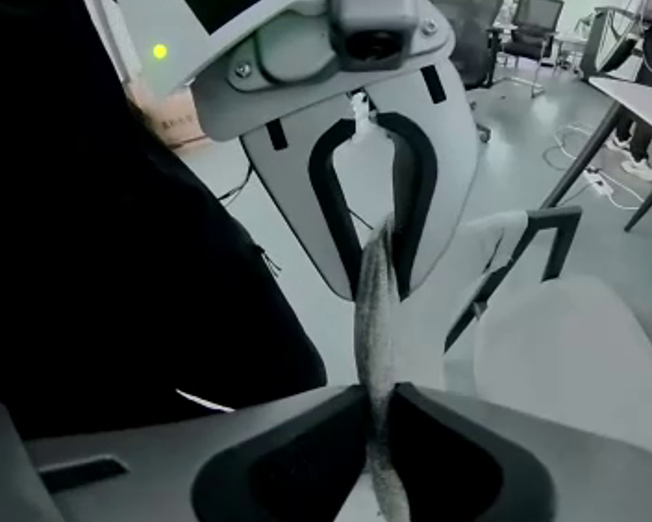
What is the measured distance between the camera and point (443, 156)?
10.6 cm

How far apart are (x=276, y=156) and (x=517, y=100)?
2.890m

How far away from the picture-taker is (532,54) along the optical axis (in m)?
1.724

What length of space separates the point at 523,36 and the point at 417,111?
3.156 meters

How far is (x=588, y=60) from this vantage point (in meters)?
1.970

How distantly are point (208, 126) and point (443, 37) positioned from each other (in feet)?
0.345

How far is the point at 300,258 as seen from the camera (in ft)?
4.454

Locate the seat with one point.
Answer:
(582, 358)

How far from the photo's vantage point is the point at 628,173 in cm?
112.0

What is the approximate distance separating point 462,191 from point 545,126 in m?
2.444

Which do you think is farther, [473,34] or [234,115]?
[473,34]

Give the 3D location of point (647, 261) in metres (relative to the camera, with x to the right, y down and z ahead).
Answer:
(1.534, 0.022, 0.807)

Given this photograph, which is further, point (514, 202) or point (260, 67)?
point (514, 202)

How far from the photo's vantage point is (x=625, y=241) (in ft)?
2.942

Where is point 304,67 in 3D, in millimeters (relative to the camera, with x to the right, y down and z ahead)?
(-11, -76, 98)

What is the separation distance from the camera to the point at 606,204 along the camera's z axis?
3.401 ft

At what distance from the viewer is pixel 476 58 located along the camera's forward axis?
1.340m

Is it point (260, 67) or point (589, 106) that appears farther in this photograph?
point (589, 106)
